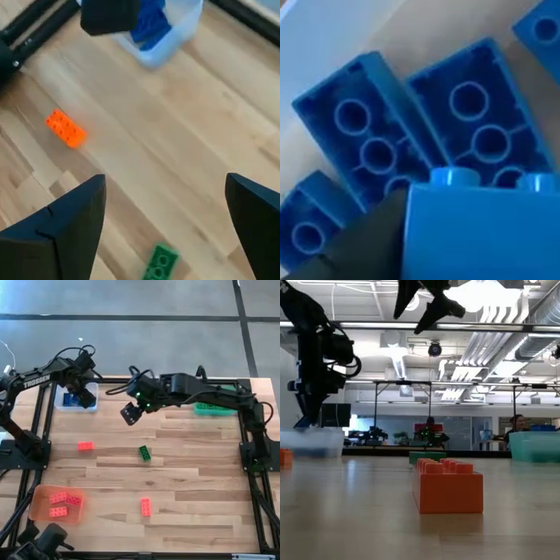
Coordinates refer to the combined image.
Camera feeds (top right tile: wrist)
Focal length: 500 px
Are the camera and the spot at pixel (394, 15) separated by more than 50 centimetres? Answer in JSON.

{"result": false}

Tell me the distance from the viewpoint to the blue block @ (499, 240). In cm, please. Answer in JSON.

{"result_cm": 8.4}

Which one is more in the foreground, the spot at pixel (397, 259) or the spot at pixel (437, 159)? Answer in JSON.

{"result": "spot at pixel (397, 259)"}

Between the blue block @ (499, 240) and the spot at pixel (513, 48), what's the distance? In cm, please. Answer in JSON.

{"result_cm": 10.9}

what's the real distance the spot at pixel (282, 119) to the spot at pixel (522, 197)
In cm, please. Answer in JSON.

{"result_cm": 14.0}

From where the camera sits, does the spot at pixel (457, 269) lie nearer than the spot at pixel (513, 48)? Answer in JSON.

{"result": true}

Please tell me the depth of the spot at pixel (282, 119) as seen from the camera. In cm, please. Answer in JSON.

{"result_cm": 20.4}

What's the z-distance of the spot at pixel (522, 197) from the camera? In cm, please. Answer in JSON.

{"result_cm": 8.6}

